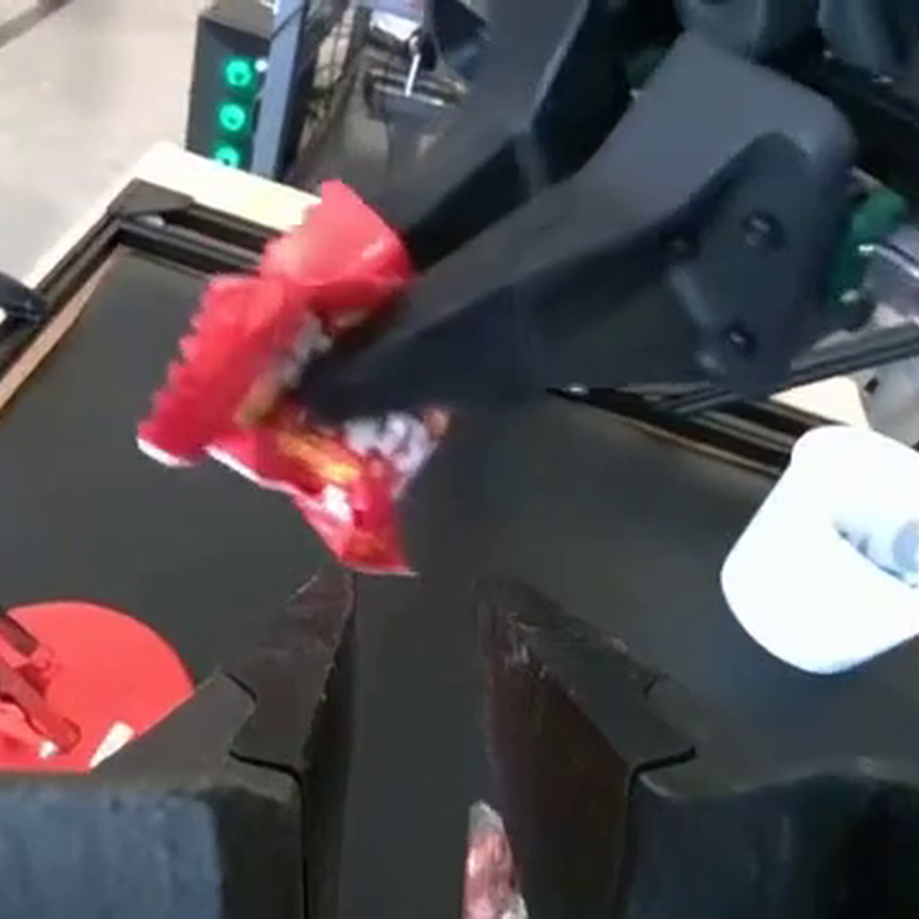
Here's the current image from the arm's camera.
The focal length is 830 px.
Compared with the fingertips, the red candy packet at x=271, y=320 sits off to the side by 0.8 in left.
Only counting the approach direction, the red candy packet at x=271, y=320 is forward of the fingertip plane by 0.9 in.
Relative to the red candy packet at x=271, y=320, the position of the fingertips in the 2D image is lower.
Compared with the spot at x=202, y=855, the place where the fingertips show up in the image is higher.
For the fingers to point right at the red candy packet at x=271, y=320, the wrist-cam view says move up.
